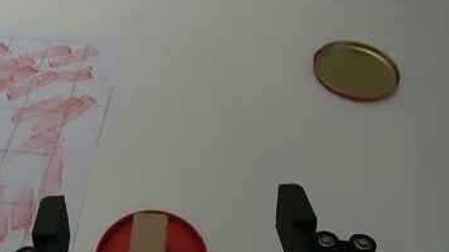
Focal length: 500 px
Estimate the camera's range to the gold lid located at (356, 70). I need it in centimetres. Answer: Roughly 39.3 cm.
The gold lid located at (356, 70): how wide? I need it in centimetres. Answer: 6.5 cm wide.
